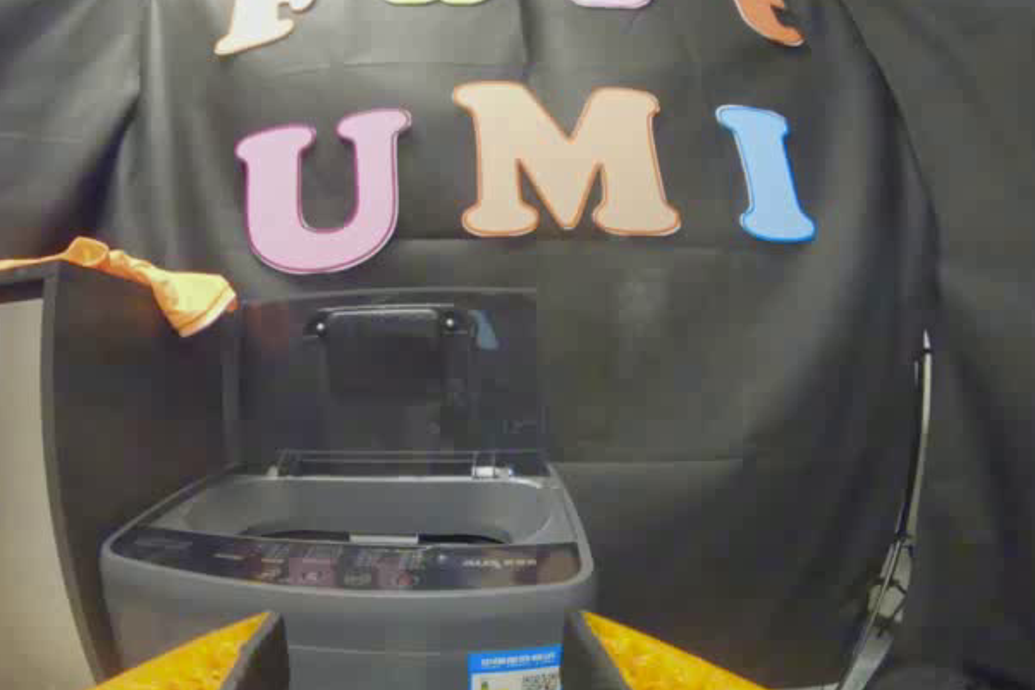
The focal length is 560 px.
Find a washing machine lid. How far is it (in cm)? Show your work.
Position in the image: (392, 372)
Edges: (236, 379), (536, 374)
Span in pixels = √((536 - 236)² + (379 - 374)²) = 300 px
Real span ≈ 34.9 cm
Distance from the camera = focal length × real span / span in pixels = 560 × 34.9 / 300 = 65.1 cm
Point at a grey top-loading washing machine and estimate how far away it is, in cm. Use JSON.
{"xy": [384, 527], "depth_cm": 59.7}
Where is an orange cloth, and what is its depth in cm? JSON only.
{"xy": [193, 295], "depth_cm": 50.7}
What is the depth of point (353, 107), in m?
0.795
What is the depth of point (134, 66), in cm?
79.0
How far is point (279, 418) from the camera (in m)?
0.642
